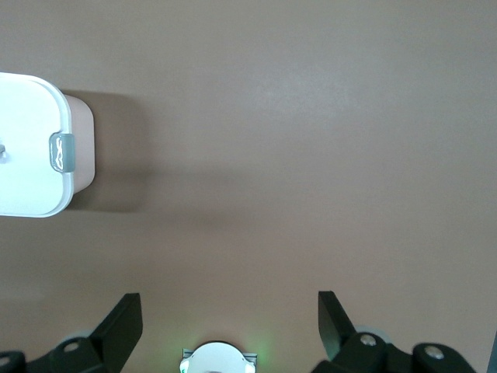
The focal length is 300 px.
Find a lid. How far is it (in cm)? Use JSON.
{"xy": [36, 140], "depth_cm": 49.1}
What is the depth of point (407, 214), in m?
0.67
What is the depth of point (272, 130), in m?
0.64
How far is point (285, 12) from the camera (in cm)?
58.8
